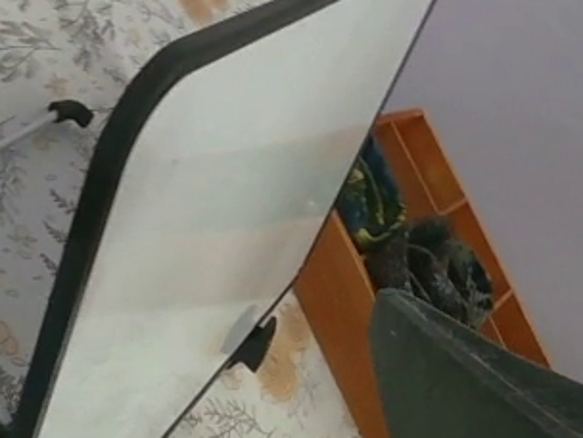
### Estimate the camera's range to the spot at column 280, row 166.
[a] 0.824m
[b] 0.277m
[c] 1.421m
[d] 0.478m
b

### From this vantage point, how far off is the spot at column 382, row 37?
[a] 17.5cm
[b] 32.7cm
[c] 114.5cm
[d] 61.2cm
b

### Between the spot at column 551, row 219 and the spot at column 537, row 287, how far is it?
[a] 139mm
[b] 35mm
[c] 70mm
c

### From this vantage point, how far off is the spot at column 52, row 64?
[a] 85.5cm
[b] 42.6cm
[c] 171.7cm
b

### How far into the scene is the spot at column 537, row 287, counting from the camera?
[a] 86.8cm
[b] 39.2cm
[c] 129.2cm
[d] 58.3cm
a

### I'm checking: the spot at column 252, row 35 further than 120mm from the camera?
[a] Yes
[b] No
a

